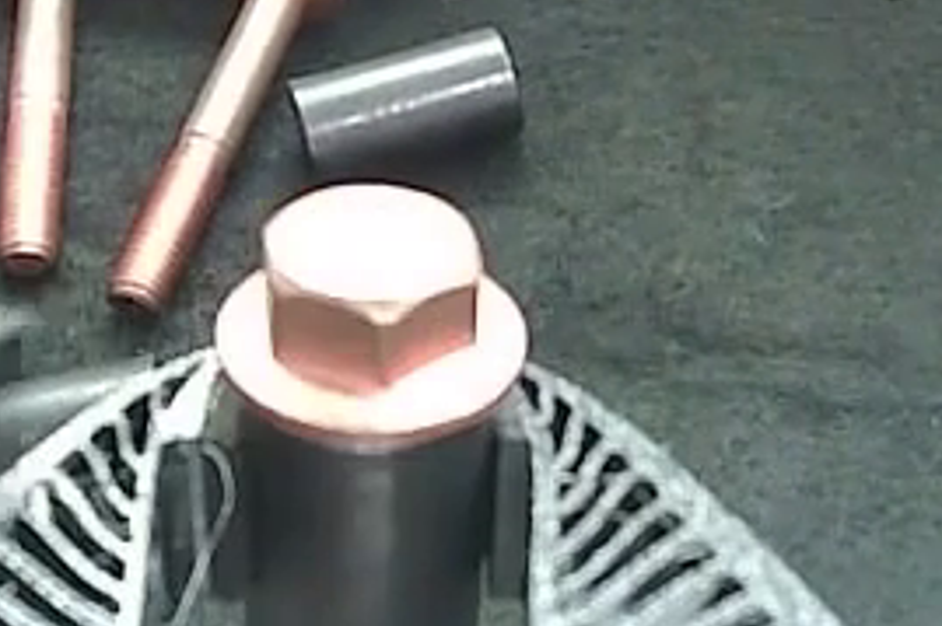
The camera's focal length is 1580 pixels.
To pick up the spare sleeve at pixel (407, 106), how wide is it across, in mm?
Answer: 19
How far is the dark sleeve at pixel (351, 596) located from the copper bolt at pixel (369, 309), in mm?
Answer: 25
Okay, and how long is the spare sleeve at pixel (407, 106), in mm?
Answer: 36
From this vantage point, how far off is the copper bolt, in mm?
Answer: 109
Nearer to camera: the spare sleeve at pixel (407, 106), or the dark sleeve at pixel (351, 596)?
Answer: dark sleeve
